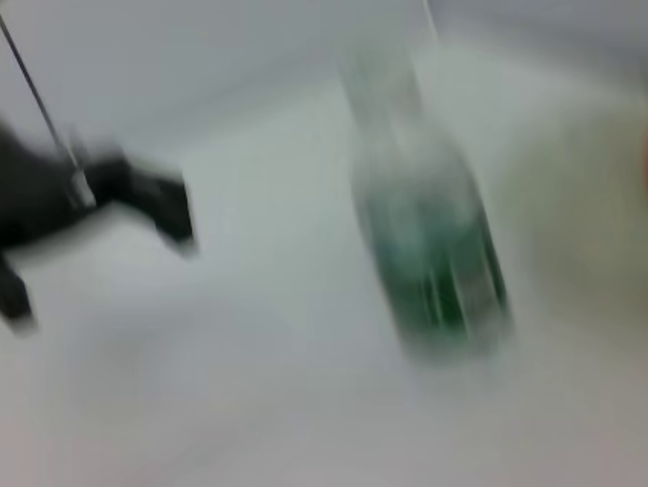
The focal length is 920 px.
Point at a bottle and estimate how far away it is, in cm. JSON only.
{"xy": [429, 234], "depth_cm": 42.0}
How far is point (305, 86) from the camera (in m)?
0.954
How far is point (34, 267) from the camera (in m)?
0.746
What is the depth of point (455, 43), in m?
0.945
